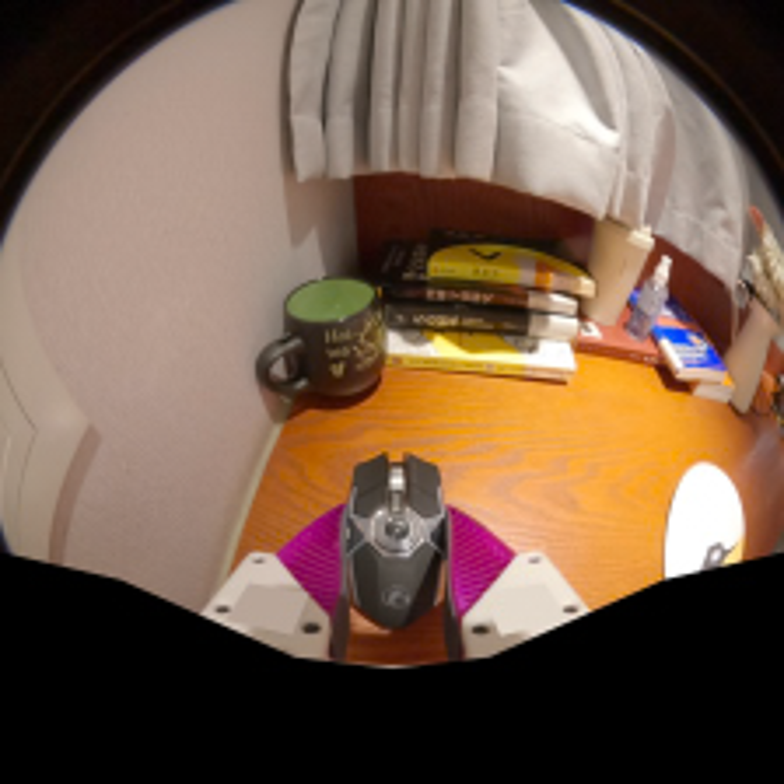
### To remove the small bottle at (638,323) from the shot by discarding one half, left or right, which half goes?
right

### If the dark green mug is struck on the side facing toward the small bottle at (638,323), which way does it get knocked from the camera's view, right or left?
left

